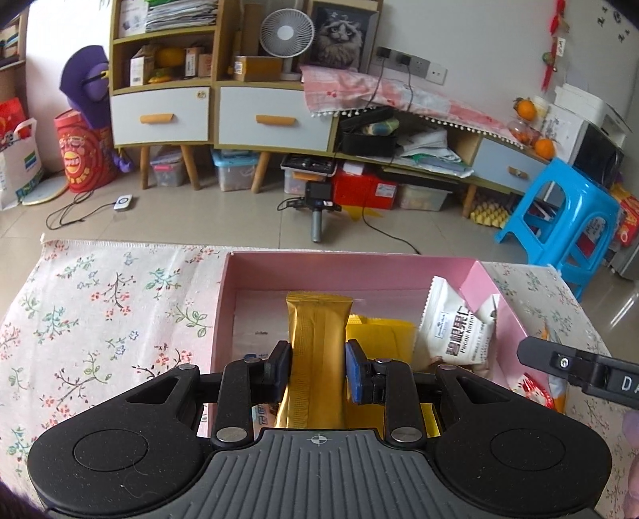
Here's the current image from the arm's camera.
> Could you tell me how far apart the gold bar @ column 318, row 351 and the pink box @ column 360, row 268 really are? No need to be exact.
5 inches
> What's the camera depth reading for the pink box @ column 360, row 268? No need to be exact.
11 inches
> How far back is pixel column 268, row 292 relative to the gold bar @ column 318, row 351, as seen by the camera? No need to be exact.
5 inches
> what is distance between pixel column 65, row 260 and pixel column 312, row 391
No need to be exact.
13 inches
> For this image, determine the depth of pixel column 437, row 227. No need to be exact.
42 inches
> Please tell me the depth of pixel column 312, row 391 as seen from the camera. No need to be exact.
5 inches
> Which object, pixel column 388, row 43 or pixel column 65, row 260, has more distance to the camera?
pixel column 388, row 43
